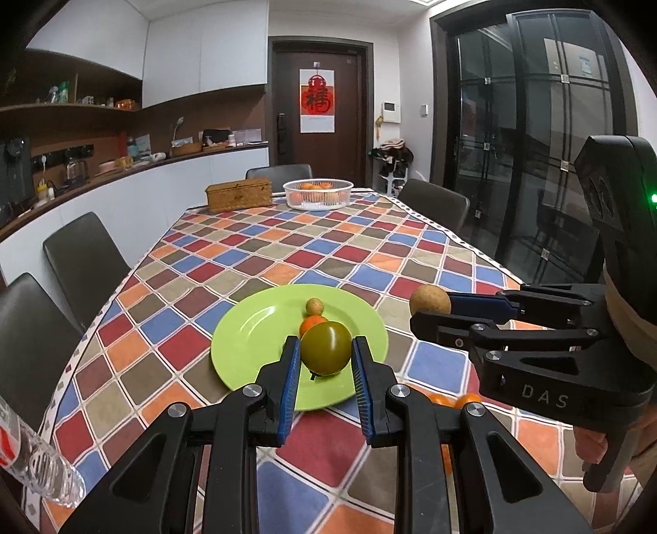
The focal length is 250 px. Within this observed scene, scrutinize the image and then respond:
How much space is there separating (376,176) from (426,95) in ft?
3.055

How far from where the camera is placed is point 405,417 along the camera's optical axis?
0.216 ft

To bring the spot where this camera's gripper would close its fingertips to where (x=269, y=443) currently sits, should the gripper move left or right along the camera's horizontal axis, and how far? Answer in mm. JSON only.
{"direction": "left", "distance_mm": 17}

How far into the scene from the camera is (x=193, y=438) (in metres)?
0.061

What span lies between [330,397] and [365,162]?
2.399 meters

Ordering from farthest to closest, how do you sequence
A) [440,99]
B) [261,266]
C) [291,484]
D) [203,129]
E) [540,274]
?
[203,129], [440,99], [540,274], [261,266], [291,484]

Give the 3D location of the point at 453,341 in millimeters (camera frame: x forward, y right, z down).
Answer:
(117, 67, 32)

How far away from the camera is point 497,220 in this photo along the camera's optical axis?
1371 mm

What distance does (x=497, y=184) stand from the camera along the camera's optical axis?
1287mm

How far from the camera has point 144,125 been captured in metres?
1.467

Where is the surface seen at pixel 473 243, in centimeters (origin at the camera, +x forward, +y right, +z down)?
(166.0, 111.1, -26.7)

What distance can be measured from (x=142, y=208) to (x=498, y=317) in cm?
179.0

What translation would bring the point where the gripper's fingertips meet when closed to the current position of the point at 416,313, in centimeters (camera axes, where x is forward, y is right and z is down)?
(1.2, 5.4, -1.4)

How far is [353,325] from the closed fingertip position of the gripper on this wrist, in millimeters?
207

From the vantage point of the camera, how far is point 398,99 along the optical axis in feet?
6.295

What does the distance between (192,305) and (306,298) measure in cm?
19.8

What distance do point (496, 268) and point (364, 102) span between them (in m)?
2.238

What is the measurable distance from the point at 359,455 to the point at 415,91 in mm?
2440

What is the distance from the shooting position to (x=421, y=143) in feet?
5.975

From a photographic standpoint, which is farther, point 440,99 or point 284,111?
point 284,111

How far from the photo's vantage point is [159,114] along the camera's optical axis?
1.468 m

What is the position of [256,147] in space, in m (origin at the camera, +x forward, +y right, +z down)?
(1.693, -0.526, -1.007)

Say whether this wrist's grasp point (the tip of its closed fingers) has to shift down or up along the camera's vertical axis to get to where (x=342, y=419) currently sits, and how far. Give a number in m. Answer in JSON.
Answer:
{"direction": "down", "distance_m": 0.105}

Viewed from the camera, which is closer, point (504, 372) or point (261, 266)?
point (504, 372)

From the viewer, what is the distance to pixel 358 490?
158mm

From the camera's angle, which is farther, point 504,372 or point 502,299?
point 502,299

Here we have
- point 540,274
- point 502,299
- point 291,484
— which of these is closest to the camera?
point 502,299
